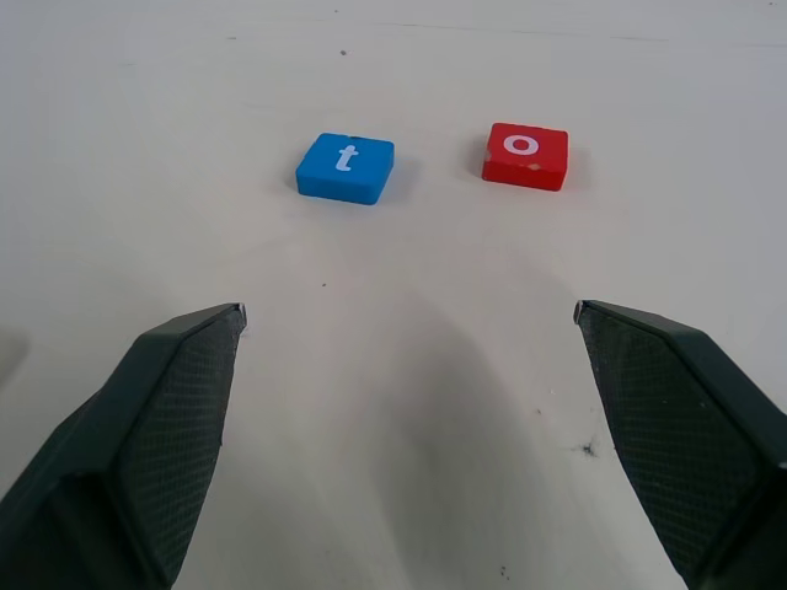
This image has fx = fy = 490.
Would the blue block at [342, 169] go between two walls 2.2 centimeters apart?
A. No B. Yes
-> A. No
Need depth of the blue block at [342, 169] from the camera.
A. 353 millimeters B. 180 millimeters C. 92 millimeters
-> B. 180 millimeters
